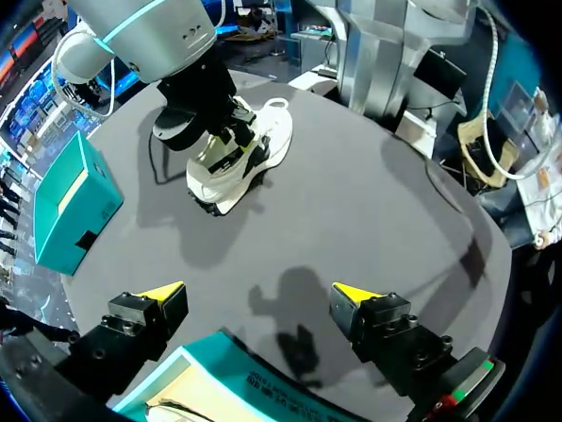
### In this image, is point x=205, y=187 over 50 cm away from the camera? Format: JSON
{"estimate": false}

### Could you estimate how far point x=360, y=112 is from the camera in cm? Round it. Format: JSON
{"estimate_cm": 78}

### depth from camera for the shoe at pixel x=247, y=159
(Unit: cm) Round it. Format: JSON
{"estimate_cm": 35}

